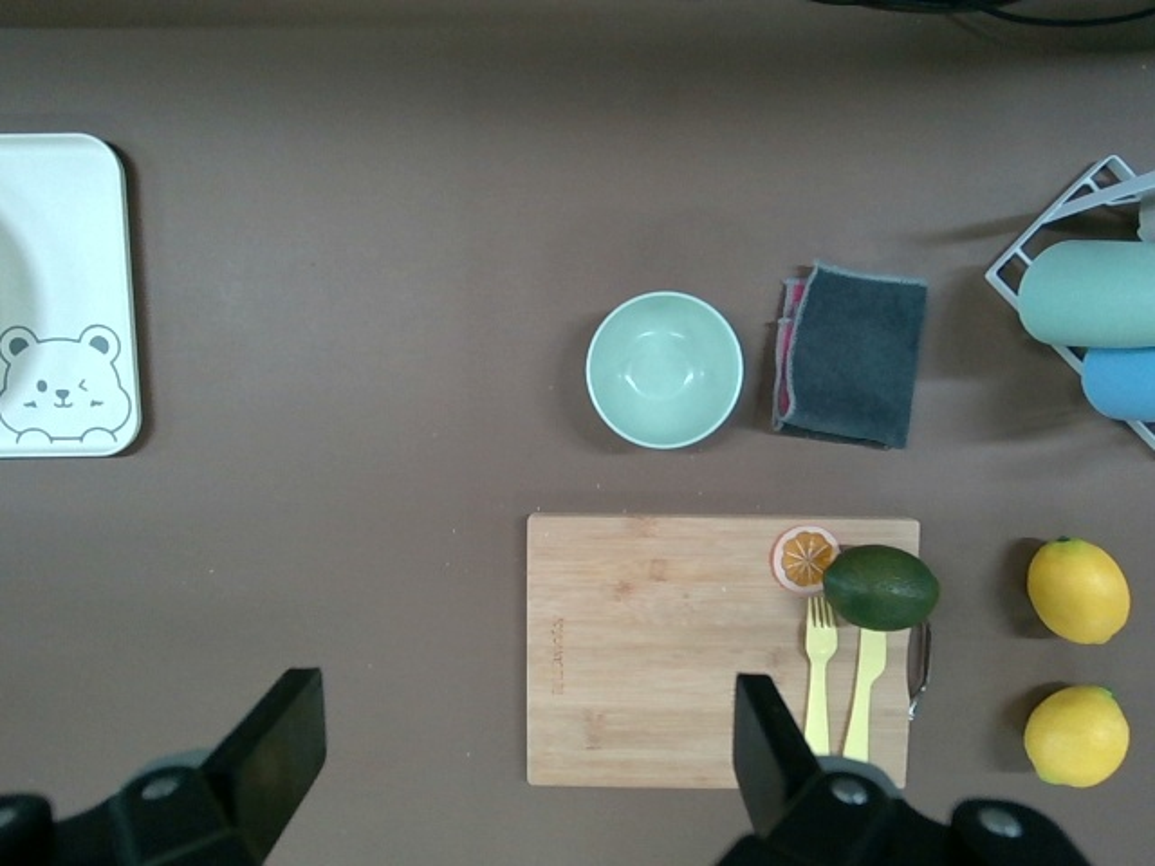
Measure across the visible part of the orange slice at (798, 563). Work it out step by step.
Real span ≈ 5.7 cm
Edges: (787, 588), (816, 526)
Apparent span = sqrt((816 - 787)^2 + (588 - 526)^2) = 68 px
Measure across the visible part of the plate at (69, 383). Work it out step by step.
Real span ≈ 26.8 cm
Edges: (70, 134), (70, 455)
Apparent span = 455 - 134 = 321 px
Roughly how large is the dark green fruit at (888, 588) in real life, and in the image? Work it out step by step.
Real span ≈ 8.4 cm
Edges: (823, 588), (939, 588)
Apparent span = 939 - 823 = 116 px
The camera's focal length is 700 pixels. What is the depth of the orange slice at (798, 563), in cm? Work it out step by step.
Distance from the camera = focal length * real span / apparent span = 700 * 5.7 / 68 = 58.7 cm
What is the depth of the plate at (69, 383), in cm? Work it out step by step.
Distance from the camera = focal length * real span / apparent span = 700 * 26.8 / 321 = 58.4 cm
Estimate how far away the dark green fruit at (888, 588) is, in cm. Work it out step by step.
Distance from the camera = focal length * real span / apparent span = 700 * 8.4 / 116 = 50.7 cm
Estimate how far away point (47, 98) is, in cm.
57.5
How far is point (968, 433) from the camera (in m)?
0.585
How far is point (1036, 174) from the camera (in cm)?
56.7
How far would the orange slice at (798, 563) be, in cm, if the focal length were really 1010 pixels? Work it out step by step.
Distance from the camera = focal length * real span / apparent span = 1010 * 5.7 / 68 = 84.7 cm
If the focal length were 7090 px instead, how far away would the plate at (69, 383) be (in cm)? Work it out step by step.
Distance from the camera = focal length * real span / apparent span = 7090 * 26.8 / 321 = 591.9 cm
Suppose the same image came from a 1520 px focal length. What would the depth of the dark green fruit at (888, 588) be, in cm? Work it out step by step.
Distance from the camera = focal length * real span / apparent span = 1520 * 8.4 / 116 = 110.1 cm
